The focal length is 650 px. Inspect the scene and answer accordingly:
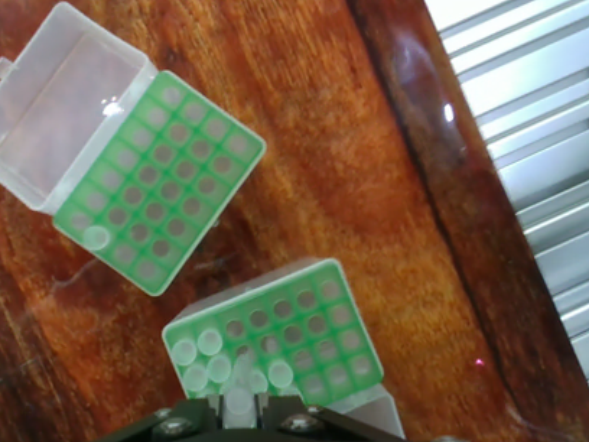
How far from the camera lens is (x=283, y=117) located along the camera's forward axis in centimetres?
55.5

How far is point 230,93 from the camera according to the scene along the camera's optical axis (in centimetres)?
55.1

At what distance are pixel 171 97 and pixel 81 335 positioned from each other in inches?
9.31

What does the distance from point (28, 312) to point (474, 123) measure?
0.410m

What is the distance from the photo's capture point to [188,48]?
548 mm

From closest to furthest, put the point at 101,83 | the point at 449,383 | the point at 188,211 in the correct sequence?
the point at 188,211 → the point at 101,83 → the point at 449,383

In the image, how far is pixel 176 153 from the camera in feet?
1.366

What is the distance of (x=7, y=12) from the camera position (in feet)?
1.756

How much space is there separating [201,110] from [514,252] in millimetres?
306

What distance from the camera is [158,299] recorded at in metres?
0.544

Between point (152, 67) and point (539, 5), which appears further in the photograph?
point (539, 5)

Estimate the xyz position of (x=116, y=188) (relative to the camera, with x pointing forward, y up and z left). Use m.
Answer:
(0.412, 0.021, 0.114)

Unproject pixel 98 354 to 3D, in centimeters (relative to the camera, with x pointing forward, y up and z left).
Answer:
(53.9, -11.2, 16.5)

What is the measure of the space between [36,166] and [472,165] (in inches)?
14.08

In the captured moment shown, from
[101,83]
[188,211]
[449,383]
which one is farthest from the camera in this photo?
[449,383]

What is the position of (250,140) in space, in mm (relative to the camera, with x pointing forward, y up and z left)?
(422, 52, 29)

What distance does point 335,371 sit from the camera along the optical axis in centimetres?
42.2

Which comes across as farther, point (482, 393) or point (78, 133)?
point (482, 393)

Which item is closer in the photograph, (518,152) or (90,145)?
(90,145)

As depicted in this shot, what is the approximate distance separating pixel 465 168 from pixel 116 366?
1.116ft

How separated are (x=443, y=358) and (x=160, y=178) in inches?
11.69

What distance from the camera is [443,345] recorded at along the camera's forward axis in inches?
22.22

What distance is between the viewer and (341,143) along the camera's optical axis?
559 mm
